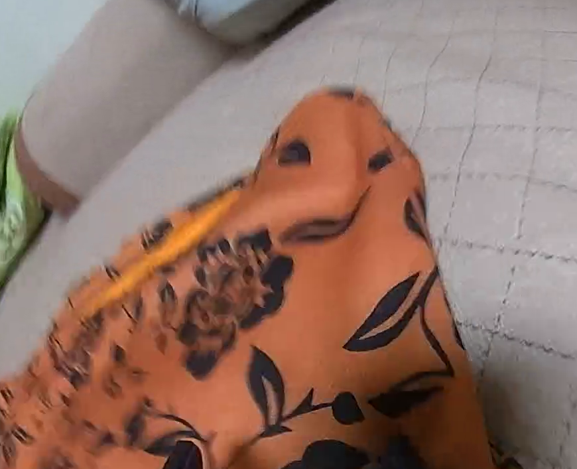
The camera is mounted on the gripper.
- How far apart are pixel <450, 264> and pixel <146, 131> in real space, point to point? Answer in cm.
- 57.2 centimetres
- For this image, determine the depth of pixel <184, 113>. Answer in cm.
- 50.8 centimetres
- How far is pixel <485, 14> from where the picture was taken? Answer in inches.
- 8.7 inches
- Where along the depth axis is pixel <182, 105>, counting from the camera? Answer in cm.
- 54.1 centimetres
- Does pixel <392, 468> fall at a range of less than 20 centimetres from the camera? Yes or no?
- yes
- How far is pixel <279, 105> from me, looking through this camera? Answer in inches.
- 12.5 inches
